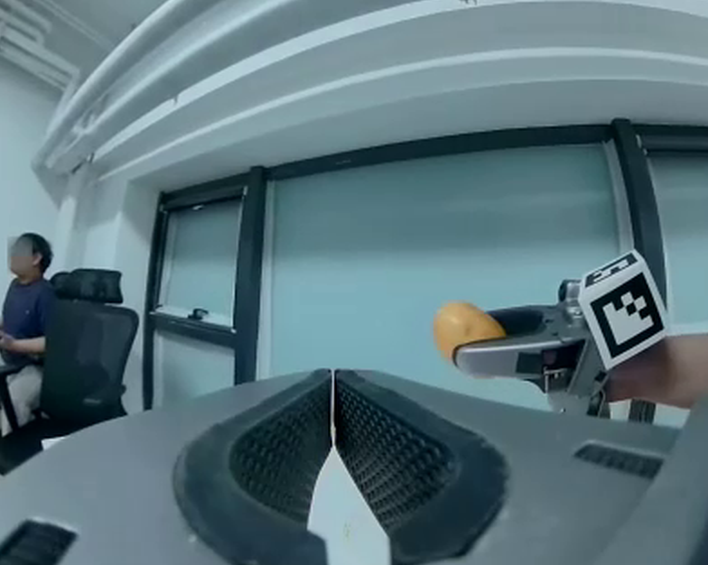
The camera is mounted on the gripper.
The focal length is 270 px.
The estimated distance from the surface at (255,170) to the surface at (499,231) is 1194mm.
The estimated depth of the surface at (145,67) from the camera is 1104mm.
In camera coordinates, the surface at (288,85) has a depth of 923mm.
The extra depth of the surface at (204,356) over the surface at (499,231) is 484mm.
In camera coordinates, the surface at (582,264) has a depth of 882mm.
